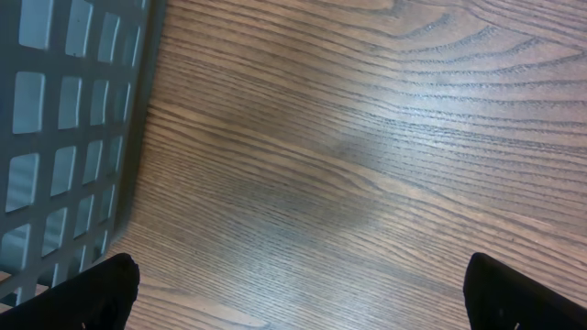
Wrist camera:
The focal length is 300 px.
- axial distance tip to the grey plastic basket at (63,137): 68 millimetres
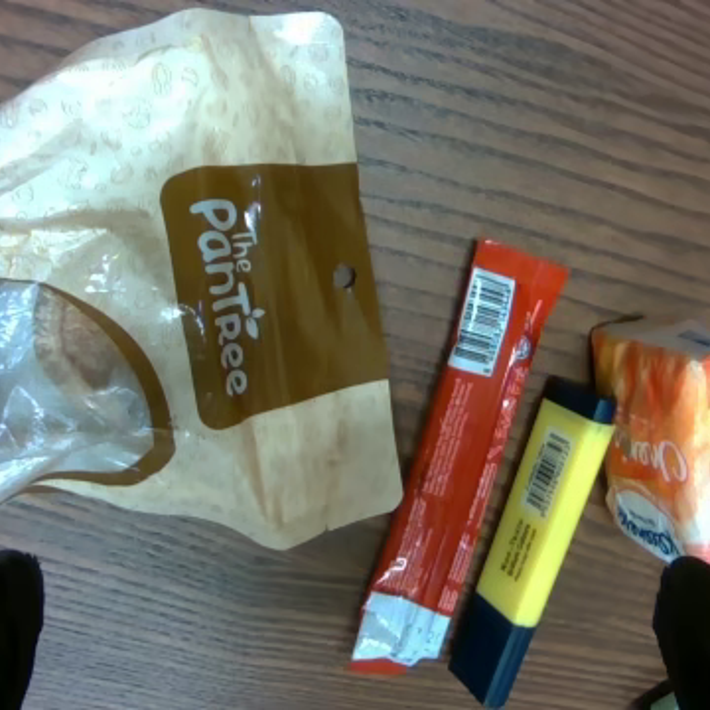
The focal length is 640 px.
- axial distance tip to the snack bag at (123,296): 88 millimetres
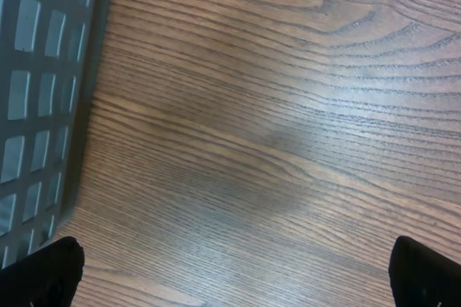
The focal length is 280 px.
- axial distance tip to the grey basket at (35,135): 86 millimetres
